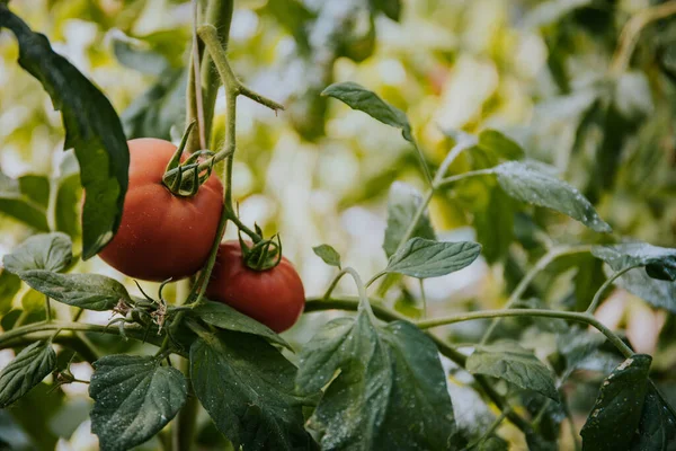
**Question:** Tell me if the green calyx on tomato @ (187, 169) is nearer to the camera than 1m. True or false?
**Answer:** True

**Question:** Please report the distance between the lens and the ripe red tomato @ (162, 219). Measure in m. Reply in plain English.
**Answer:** In camera coordinates, the ripe red tomato @ (162, 219) has a depth of 0.428m.

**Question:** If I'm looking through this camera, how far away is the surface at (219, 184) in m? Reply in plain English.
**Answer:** The surface at (219, 184) appears at a camera distance of 0.461m.

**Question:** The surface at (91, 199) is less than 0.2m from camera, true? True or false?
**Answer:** False

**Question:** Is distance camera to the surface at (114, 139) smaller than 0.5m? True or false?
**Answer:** True

